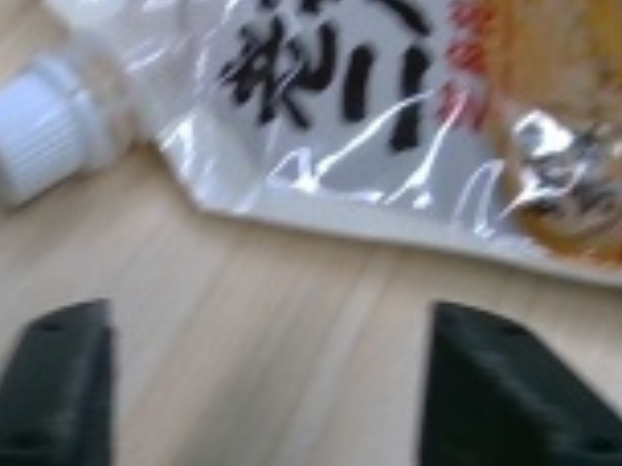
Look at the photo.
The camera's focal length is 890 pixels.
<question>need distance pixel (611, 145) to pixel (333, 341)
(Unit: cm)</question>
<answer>6.0 centimetres</answer>
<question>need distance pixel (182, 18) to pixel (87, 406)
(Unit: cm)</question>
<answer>9.4 centimetres</answer>
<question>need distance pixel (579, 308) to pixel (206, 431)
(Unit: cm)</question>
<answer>7.3 centimetres</answer>
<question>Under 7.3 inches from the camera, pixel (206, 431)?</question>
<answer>yes</answer>
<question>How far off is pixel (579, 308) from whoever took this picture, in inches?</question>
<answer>6.6 inches</answer>
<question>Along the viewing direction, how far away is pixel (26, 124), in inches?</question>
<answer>5.5 inches</answer>
